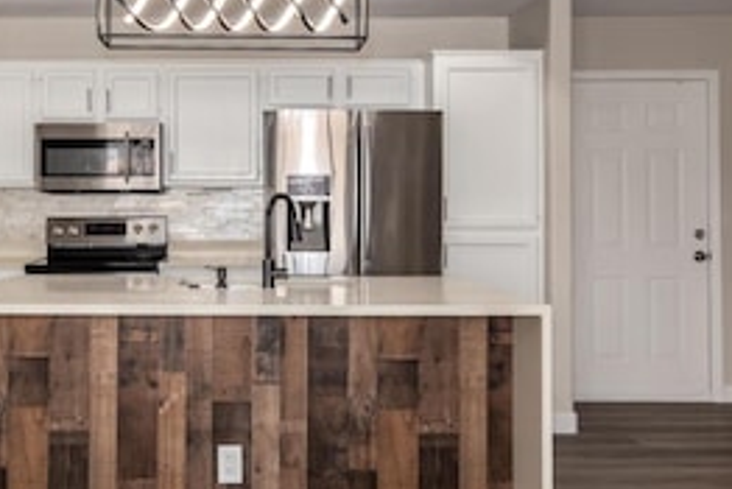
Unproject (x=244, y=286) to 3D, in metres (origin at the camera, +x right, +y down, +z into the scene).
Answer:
(-0.46, 0.15, 3.82)

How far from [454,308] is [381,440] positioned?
547 mm

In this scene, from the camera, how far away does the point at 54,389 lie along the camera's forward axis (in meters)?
3.35

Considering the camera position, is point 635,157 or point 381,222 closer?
point 381,222

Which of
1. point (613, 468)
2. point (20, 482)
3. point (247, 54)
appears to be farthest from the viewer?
point (247, 54)

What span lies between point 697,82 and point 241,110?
2.81m

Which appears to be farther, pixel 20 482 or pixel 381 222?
pixel 381 222

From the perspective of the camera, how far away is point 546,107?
5690 millimetres

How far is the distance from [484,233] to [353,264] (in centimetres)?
77

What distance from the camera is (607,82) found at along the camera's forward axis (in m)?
6.43

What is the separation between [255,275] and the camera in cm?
472

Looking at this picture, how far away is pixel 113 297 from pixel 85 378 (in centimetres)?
29

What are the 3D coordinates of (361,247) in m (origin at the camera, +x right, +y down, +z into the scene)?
(-0.03, 0.01, 5.47)

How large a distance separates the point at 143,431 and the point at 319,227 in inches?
88.8

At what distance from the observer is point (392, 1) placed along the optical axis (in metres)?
5.54

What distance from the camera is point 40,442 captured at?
3353 mm

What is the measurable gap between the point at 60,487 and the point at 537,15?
3733 mm

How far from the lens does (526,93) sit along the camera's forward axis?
18.7 ft

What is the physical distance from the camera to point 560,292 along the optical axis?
5.70 metres

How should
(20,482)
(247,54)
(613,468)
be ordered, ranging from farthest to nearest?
1. (247,54)
2. (613,468)
3. (20,482)

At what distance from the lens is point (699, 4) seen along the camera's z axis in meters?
6.03

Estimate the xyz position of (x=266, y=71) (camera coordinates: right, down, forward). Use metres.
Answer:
(-0.58, -1.01, 5.87)

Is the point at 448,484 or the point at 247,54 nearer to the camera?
the point at 448,484
